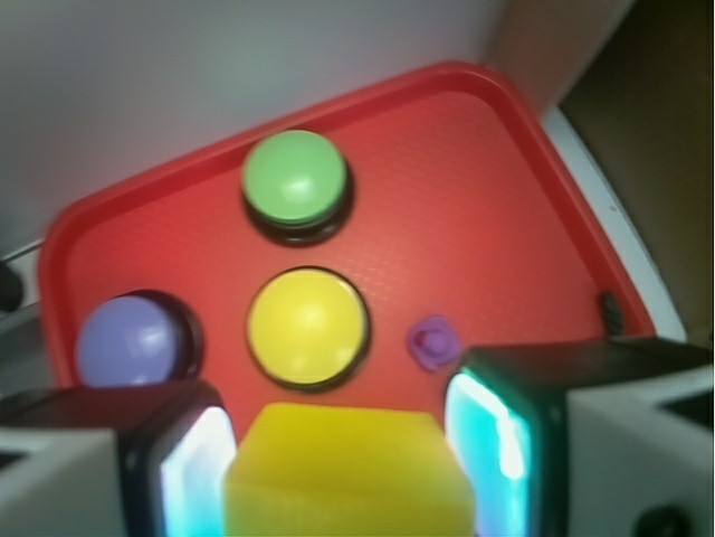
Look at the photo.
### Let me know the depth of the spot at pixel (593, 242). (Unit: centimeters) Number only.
26.3

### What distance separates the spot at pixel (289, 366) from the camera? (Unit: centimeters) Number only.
23.2

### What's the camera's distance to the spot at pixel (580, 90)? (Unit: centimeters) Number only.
28.0

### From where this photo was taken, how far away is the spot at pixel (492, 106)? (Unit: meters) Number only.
0.303

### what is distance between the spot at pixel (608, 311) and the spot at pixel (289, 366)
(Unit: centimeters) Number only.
23.0

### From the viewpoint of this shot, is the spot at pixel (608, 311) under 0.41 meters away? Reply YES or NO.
YES

